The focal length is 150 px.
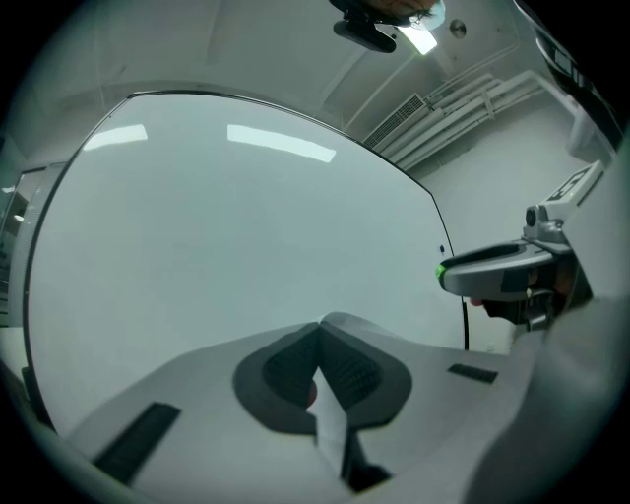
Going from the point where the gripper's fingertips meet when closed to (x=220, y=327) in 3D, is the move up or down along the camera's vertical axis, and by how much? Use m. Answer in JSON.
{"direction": "down", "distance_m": 0.021}

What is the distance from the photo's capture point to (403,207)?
0.385 meters

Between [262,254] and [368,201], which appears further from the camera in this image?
[368,201]

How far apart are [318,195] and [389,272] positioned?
0.614ft

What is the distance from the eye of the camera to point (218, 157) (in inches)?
6.61

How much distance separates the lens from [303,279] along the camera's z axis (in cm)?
17.7

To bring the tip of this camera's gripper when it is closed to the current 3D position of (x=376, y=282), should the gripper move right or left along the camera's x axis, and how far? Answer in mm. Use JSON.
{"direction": "right", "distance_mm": 92}

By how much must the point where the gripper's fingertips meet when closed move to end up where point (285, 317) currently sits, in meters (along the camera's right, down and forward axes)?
(-0.041, 0.020, 0.043)

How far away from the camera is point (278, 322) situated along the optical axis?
148 mm

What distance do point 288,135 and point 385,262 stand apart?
312 mm

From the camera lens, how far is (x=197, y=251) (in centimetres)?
12.9

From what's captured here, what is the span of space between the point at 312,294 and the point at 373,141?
6.761 feet

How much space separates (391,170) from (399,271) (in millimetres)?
365

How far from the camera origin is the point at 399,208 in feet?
1.213

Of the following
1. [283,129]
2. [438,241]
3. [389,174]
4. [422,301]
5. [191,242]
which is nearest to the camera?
[191,242]

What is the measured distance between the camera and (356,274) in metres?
0.219

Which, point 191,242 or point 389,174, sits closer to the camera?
point 191,242

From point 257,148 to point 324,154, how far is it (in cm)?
14.2

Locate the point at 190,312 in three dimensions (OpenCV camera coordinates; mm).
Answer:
(-119, 59, 110)

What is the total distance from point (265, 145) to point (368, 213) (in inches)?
9.01

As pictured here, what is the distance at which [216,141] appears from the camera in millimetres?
172

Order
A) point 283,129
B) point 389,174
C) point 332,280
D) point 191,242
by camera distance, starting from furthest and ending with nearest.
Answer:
point 389,174 > point 283,129 > point 332,280 > point 191,242

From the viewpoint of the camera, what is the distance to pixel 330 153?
29.4cm

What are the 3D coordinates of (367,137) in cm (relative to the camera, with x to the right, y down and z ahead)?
(64.0, -140.7, 152.7)

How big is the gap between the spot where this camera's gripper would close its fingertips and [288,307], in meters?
0.062

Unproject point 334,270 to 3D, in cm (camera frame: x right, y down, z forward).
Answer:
(2.5, 2.7, 20.2)

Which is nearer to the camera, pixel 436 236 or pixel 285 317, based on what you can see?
pixel 285 317
